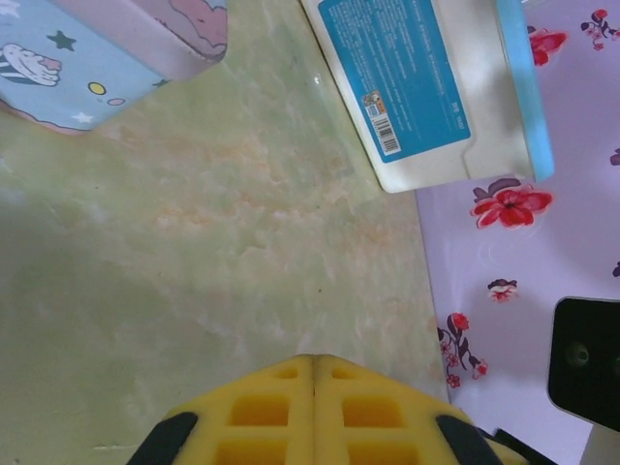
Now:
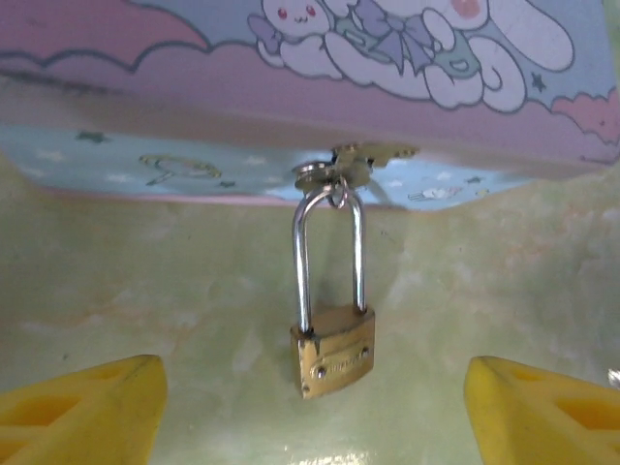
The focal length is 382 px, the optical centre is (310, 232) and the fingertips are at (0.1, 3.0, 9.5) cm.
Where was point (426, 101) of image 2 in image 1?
out of view
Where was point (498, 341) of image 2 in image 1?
[128, 299]
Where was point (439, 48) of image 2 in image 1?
out of view
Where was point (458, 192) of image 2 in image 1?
[61, 73]
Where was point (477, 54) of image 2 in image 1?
out of view
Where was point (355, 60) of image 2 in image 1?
out of view
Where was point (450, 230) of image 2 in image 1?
[87, 163]
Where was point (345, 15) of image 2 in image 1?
out of view
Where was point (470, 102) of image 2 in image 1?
out of view
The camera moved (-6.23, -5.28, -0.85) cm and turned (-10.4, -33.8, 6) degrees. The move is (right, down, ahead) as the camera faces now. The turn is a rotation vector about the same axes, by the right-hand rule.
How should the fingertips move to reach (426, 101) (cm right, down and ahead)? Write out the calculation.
In image 1: out of view, so can't triangulate
Estimated depth ≈ 8.5 cm
Right of the camera = (x - centre x) × depth / focal length = (426 - 310) × 8.5 / 382 = 2.6 cm
Down from the camera = (y - centre y) × depth / focal length = (101 - 232) × 8.5 / 382 = -2.9 cm
Offset = (right, down, depth) - fingertips = (2.6, -2.9, 8.5) - (0.1, 3.0, 9.5) = (2.5, -5.9, -1.0) cm
Would the fingertips close on that exact spot? no
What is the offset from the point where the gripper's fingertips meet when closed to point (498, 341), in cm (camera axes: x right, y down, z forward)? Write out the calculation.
In image 1: (128, 299)
Lens distortion: small
Without the rotation = (128, 299) rotated by (10.4, 33.8, -6) degrees = (371, 230)
Shift in x = 371 - 498 = -127 px
Pixels from centre = 371 - 310 = 61 px
Depth = (focal length × move right - pixels from centre × move ahead) / shift = (382 × (-6.23) - 61 × (-0.85)) / (-127) = (-2379.86 - (-51.85)) / (-127) = -2328.01 / (-127) = 18.3 cm
Right of the camera = (x - centre x) × depth / focal length = (498 - 310) × 18.3 / 382 = 9.0 cm
Down from the camera = (y - centre y) × depth / focal length = (341 - 232) × 18.3 / 382 = 5.2 cm
Offset = (right, down, depth) - fingertips = (9.0, 5.2, 18.3) - (0.1, 3.0, 9.5) = (8.9, 2.2, 8.8) cm
Would the fingertips close on that exact spot? no
